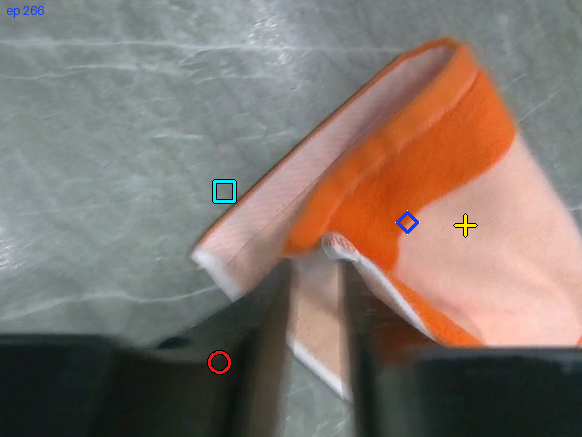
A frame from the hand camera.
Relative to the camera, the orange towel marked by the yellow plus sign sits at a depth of 21.5 centimetres.
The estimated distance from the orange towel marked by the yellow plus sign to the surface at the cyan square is 12.8 centimetres.
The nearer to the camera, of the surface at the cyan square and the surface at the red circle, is the surface at the red circle.
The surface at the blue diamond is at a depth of 20.4 centimetres.
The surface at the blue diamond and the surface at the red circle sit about 16.2 centimetres from each other.
